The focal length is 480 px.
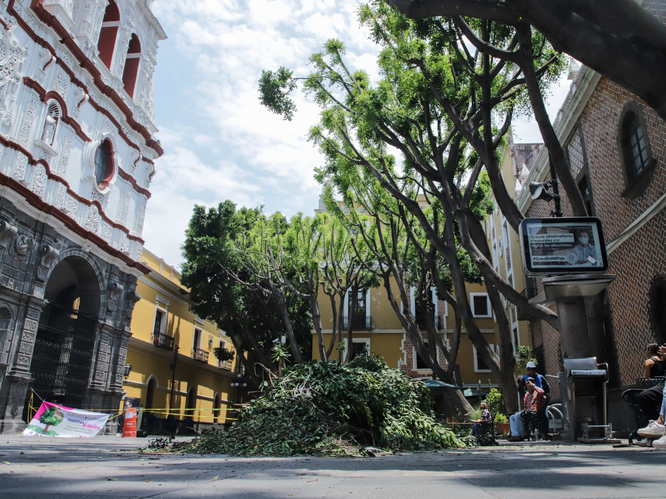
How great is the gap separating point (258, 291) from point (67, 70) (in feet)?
38.4

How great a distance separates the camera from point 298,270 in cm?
1947

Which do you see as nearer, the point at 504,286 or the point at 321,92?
the point at 504,286

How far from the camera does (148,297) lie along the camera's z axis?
24582 mm

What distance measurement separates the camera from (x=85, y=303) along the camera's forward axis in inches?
704

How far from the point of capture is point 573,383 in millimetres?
7018

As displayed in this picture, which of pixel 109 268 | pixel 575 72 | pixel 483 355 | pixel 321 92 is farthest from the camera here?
pixel 109 268

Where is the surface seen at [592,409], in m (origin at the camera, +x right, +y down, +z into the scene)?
(3.93, 2.44, 7.16)

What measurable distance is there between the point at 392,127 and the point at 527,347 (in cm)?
1370

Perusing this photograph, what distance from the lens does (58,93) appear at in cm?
1585

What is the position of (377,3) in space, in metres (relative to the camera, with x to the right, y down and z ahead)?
(1.01, -5.52, 10.73)

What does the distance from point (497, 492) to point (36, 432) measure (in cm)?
1424

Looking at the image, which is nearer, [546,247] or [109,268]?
[546,247]

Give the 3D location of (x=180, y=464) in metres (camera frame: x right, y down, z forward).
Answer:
(-1.33, 1.89, 4.25)

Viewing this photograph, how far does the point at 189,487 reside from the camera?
102 inches

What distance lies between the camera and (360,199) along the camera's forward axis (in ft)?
52.0

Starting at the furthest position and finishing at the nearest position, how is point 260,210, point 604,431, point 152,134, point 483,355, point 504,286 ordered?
1. point 260,210
2. point 152,134
3. point 483,355
4. point 504,286
5. point 604,431

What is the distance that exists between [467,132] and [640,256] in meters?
5.25

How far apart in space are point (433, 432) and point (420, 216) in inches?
187

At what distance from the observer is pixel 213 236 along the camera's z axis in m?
24.1

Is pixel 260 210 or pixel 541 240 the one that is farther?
pixel 260 210

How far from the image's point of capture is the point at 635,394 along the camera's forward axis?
6.23 metres

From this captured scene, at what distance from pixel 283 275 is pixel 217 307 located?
26.0 feet
